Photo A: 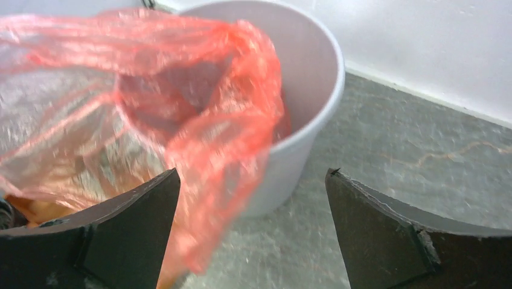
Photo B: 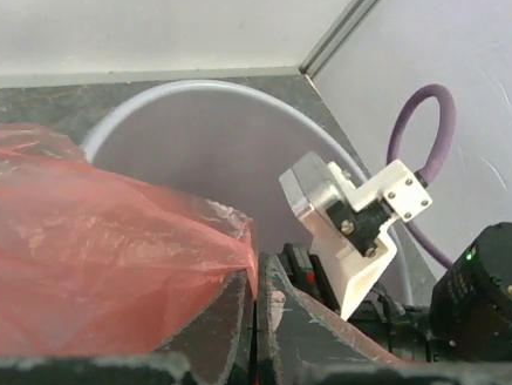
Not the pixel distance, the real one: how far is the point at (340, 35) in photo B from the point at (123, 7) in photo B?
41.5 cm.
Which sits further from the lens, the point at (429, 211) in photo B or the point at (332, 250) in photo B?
The point at (429, 211) in photo B.
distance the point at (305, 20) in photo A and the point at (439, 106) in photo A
41.4 cm.
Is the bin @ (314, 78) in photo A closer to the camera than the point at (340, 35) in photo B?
Yes.
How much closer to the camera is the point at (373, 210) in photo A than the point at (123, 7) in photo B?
53.9 cm.
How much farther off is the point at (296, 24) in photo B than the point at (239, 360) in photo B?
76.1 cm.
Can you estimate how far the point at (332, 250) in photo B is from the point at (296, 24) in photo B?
67.1 cm.
